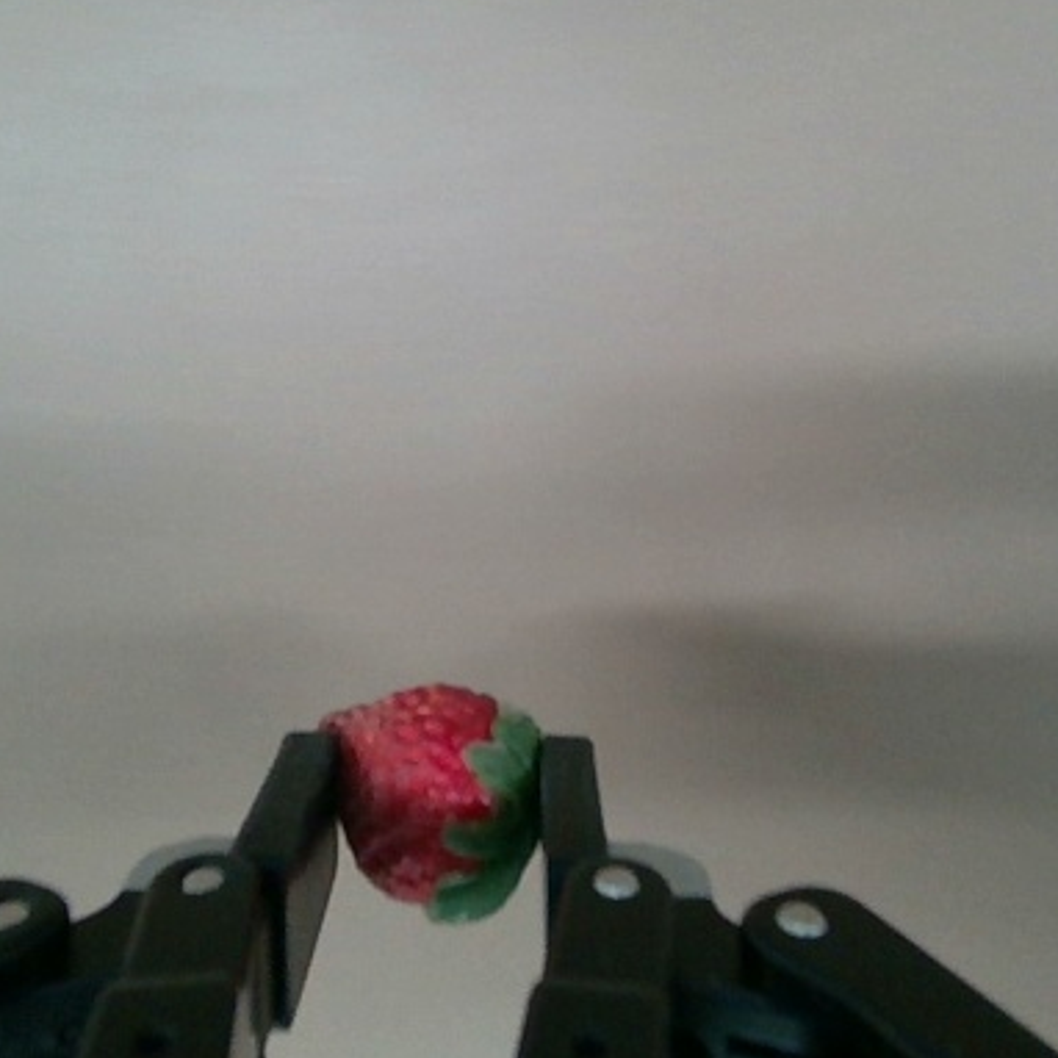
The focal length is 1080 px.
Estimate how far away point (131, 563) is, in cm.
28.2
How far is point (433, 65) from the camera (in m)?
0.248
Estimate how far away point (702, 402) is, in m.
0.247
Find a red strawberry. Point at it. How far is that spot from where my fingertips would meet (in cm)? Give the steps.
Where the fingertips would meet: at (443, 799), depth ~ 16.4 cm
Red strawberry: at (436, 757), depth ~ 14.4 cm
Ahead = object depth - fingertip depth = 14.4 - 16.4 = -2.0 cm
Right of the fingertips ~ 0.0 cm
Down from the fingertips ~ -1.3 cm
Total distance = sqrt(ahead**2 + right**2 + down**2) = sqrt((-2.0)**2 + 0.0**2 + (-1.3)**2) = 2.4 cm
